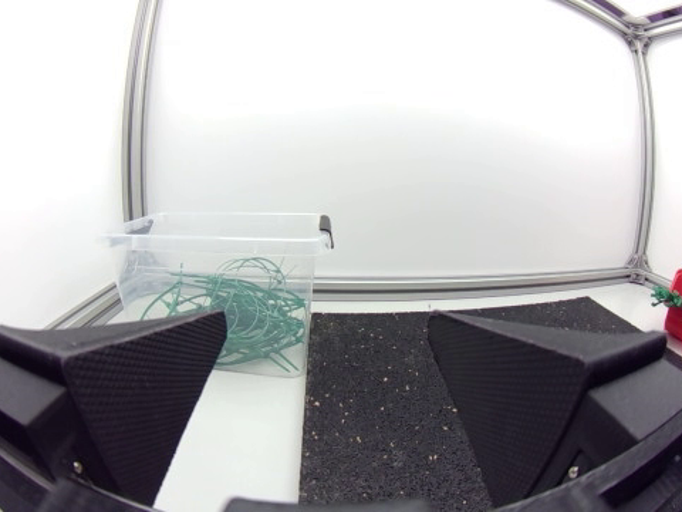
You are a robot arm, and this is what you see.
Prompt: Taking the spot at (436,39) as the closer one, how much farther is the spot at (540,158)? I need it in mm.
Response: about 80 mm

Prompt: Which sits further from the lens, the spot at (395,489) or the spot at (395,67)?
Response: the spot at (395,67)

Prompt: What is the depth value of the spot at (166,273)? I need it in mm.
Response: about 318 mm

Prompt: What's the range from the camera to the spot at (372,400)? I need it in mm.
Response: about 318 mm

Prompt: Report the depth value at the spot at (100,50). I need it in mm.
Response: about 359 mm

